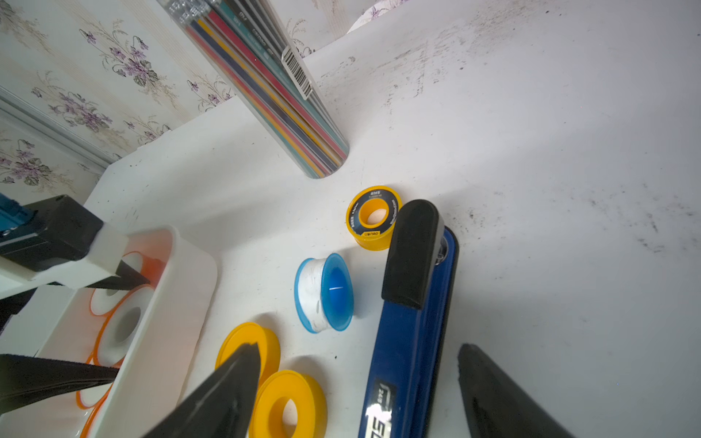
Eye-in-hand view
Input: how wide would u say the blue-white roll located at 322,292 is
(Unit: cm) A rough figure will do. Digits only.
Output: 5
Input: Tell me how far into the scene the black-yellow roll located at 374,218 sits, measured from the camera. (Unit: cm) A rough figure will do. Digits only.
Output: 23
Input: Which is farther away in this picture, the blue-and-black bar or the blue-white roll located at 322,292?
Output: blue-white roll
